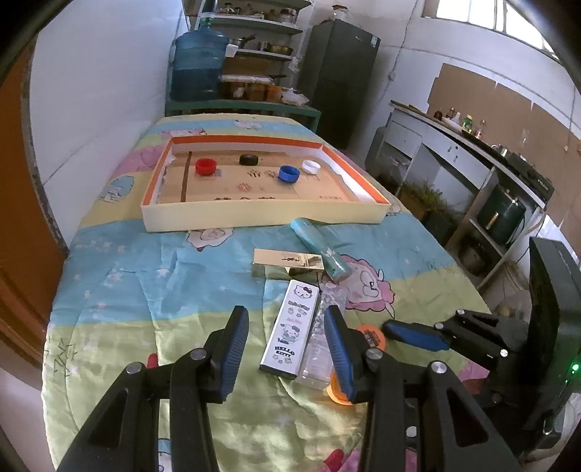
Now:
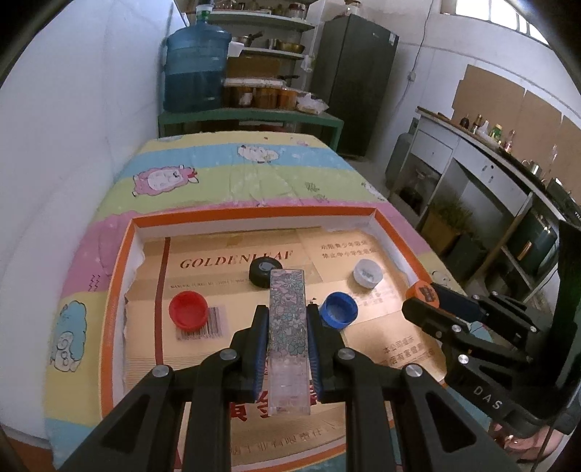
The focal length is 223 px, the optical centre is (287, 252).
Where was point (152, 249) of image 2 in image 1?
[180, 155]
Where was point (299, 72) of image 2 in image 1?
[286, 72]
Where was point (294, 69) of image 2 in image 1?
[283, 69]
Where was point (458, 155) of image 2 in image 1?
[426, 141]
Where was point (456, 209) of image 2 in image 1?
[428, 190]
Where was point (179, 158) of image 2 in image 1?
[190, 125]
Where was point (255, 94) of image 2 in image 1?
[247, 88]
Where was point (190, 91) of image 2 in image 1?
[193, 84]
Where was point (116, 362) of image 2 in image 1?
[158, 183]
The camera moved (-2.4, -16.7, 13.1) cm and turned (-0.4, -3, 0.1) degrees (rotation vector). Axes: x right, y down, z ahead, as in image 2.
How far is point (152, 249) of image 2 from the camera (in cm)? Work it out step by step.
Same point in image 1: (180, 155)
Lens distortion: too large to triangulate
Depth by eye ≈ 20.5 cm
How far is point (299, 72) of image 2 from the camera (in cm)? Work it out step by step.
Same point in image 1: (286, 72)
Lens distortion: too large to triangulate
Depth by eye ≈ 151.9 cm
